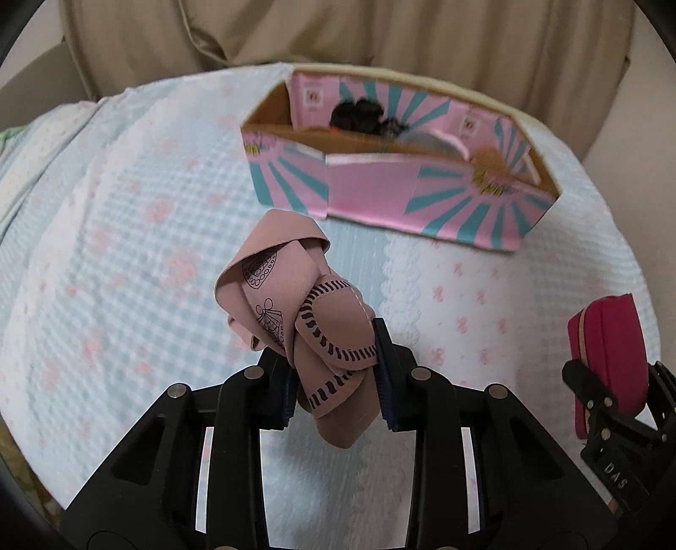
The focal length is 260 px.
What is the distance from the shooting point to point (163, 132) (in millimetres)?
371

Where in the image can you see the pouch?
[609,351]

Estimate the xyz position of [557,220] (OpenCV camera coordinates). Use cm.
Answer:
(34.5, -6.1, 29.8)

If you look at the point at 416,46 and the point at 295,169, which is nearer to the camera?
the point at 295,169

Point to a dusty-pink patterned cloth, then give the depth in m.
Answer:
(295, 313), 0.095 m

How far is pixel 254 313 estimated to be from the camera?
0.101 m

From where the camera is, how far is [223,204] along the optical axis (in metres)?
0.277

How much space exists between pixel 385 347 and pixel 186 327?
0.191 meters

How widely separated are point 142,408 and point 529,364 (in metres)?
0.367

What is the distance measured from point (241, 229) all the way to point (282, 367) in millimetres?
207

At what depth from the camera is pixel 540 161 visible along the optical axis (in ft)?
0.695

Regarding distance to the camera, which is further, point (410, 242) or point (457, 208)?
point (410, 242)

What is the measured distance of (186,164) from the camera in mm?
316

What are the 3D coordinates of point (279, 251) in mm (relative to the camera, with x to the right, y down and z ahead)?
(-23, -3, 102)

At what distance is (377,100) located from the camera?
302 millimetres

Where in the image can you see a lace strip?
(402, 305)

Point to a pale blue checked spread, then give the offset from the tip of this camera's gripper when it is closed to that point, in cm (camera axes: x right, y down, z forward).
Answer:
[126, 236], offset (-26.6, -6.4, 11.5)

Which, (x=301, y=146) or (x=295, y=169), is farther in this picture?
(x=295, y=169)

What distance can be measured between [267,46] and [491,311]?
0.814 m

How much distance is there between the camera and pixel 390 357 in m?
0.086

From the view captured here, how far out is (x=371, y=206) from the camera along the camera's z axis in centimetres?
24.7
